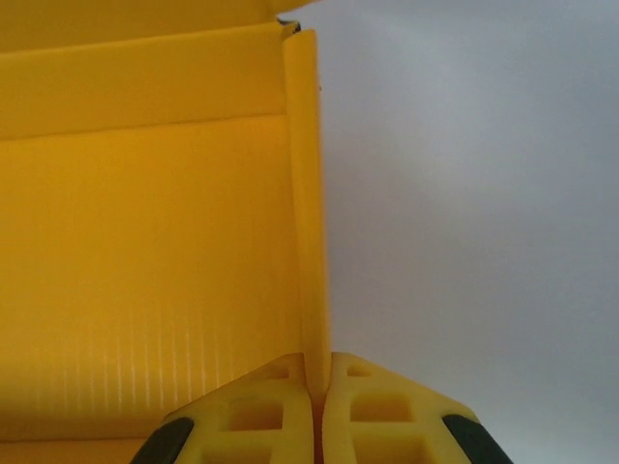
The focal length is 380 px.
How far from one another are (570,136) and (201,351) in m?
0.14

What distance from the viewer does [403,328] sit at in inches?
4.85

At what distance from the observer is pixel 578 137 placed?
130mm

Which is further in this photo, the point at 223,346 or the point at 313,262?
the point at 223,346

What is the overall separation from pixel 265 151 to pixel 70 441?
0.364 feet

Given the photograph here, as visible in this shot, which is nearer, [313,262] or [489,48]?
[313,262]

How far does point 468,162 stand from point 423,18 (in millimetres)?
53

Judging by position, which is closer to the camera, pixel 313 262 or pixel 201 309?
pixel 313 262

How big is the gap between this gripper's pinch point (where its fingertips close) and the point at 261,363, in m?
0.03

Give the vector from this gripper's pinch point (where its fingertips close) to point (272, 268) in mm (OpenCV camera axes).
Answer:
(-13, -24, 27)

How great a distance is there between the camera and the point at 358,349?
12.2cm

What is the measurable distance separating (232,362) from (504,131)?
4.67 inches

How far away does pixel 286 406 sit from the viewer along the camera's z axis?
69 mm

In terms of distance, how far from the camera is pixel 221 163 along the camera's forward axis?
0.12 m

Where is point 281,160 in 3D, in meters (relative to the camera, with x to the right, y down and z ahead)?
(-0.010, -0.023, 0.123)

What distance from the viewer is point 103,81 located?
0.356 ft

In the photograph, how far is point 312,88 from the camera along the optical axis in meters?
0.07

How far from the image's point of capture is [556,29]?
13.2cm

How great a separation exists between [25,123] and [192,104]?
0.183ft

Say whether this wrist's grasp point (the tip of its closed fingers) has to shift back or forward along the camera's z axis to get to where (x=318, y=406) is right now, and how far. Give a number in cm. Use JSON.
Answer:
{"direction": "back", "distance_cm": 2.3}

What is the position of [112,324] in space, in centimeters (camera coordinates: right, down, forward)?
(-6.4, 3.0, 12.1)

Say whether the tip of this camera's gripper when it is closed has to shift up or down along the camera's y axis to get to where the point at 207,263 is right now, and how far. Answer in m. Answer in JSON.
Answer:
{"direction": "up", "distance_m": 0.025}

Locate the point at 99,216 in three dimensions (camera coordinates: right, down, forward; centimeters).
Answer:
(-7.0, -0.5, 12.4)

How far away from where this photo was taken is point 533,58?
0.13 meters

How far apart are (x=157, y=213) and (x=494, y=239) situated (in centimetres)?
11.2
